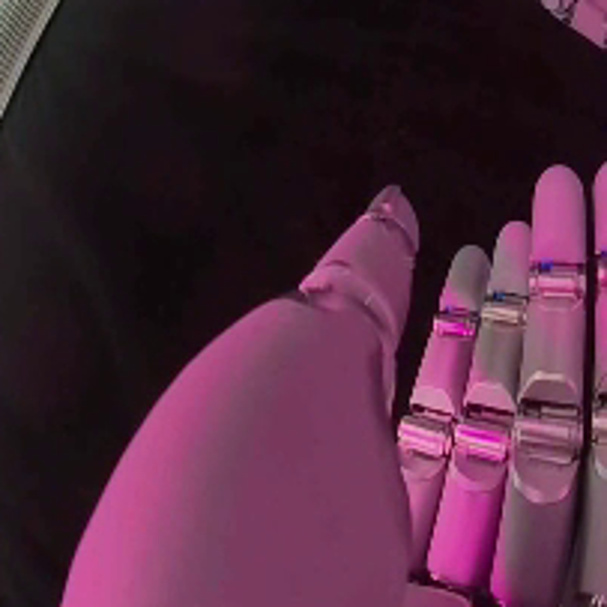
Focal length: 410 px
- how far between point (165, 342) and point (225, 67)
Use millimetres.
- 505 mm
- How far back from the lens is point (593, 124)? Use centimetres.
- 55.6 cm
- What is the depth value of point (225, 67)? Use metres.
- 0.859 m
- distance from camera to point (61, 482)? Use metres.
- 0.713 m
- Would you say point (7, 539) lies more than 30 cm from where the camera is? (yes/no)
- yes
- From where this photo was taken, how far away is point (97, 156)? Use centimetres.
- 95.1 cm
